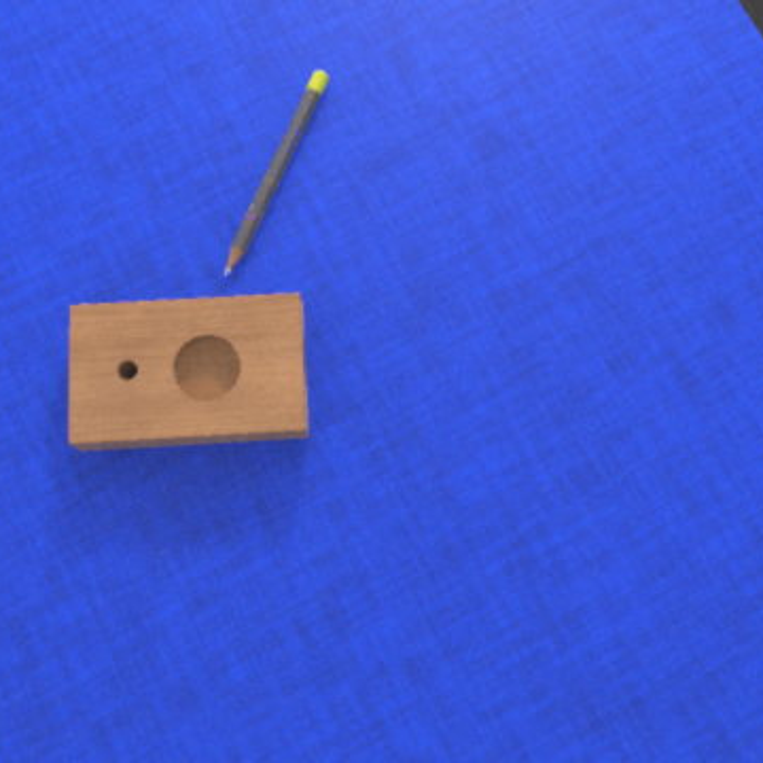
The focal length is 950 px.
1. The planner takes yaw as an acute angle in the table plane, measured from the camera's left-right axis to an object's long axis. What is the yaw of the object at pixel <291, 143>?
67°
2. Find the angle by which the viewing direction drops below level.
78°
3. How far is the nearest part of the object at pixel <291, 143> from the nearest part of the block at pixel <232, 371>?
1.9cm
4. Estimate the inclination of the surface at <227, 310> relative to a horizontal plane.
0°
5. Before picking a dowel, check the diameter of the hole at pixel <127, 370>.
1.1cm
